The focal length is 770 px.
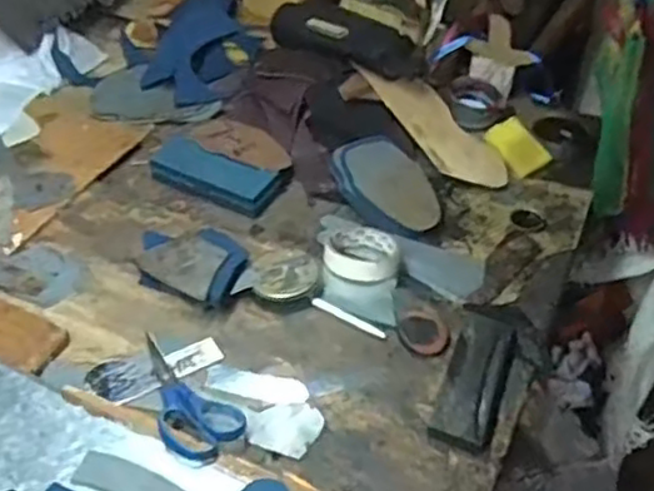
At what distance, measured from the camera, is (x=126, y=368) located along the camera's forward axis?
29.87 inches

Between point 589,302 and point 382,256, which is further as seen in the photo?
point 589,302

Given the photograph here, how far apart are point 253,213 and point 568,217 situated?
388mm

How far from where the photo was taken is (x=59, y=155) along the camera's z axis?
98.5 cm

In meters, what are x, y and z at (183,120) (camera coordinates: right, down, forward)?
(-0.197, -0.171, 1.080)

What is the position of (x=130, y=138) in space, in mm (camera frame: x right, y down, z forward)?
(-252, -137, 1013)

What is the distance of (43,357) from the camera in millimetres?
755

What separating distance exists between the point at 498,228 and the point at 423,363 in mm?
251

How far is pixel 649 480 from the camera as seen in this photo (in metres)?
1.688

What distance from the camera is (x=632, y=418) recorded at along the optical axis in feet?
3.372

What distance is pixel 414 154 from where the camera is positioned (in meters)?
1.021

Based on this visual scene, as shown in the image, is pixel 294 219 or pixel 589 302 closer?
pixel 294 219

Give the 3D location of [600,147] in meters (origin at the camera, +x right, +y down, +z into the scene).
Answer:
(0.355, -0.127, 0.985)

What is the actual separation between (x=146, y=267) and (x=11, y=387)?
0.606ft

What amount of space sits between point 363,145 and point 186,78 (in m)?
0.278

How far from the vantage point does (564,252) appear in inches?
36.06

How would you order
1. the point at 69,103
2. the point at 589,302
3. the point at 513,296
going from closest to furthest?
the point at 513,296, the point at 69,103, the point at 589,302

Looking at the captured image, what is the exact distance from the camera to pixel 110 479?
25.65 inches

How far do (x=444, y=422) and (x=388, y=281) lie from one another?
0.642 feet

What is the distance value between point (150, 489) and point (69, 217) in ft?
1.268

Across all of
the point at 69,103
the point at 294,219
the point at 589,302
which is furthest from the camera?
the point at 589,302

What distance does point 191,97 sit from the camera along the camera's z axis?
1.081m

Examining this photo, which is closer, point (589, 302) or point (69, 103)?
point (69, 103)
